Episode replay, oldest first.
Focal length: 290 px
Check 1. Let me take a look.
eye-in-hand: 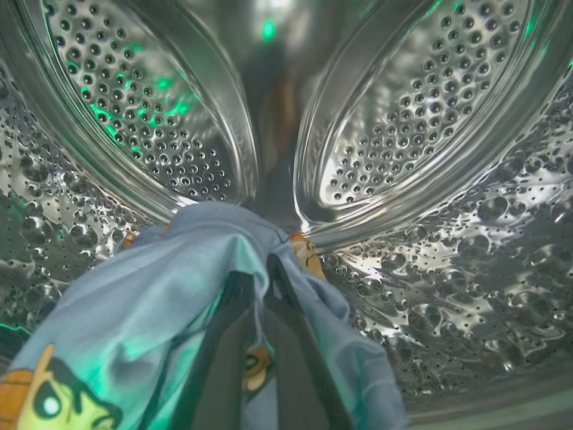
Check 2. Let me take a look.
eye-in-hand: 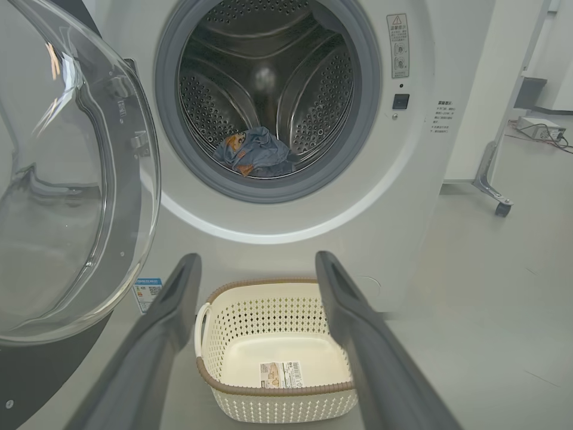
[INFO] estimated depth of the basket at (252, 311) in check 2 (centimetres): 57.4
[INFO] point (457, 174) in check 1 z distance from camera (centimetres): 25.2
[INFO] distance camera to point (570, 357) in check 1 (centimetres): 17.1
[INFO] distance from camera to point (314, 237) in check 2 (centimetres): 53.3
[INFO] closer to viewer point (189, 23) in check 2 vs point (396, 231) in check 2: point (189, 23) in check 2
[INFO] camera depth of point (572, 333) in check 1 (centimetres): 17.4
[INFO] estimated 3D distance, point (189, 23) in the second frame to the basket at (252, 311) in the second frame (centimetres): 48.8
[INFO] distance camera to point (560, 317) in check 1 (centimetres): 18.1
